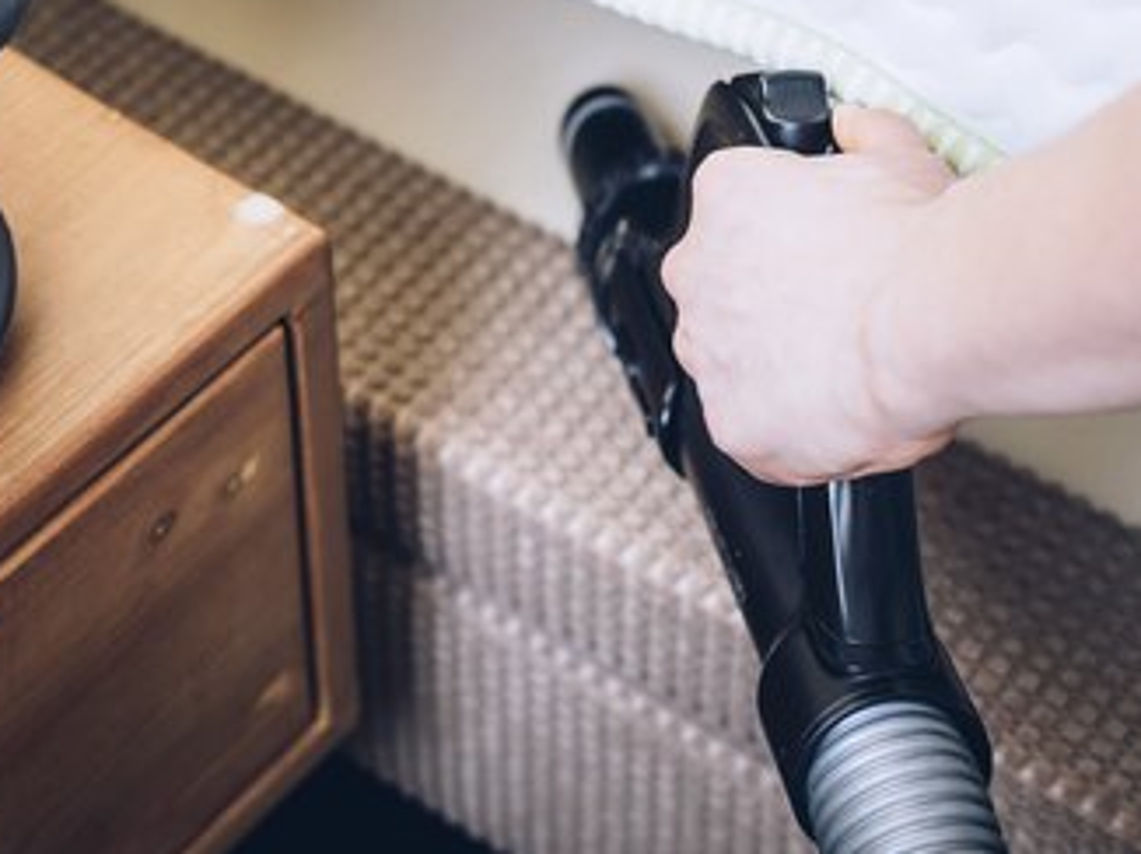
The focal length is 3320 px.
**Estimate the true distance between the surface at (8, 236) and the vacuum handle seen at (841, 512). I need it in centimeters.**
22 cm

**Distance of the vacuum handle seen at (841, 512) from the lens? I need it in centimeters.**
83 cm

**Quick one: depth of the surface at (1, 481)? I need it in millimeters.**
803 mm

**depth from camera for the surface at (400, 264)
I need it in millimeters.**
1045 mm

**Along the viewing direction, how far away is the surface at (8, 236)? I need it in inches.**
34 in

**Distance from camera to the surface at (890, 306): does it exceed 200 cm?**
no

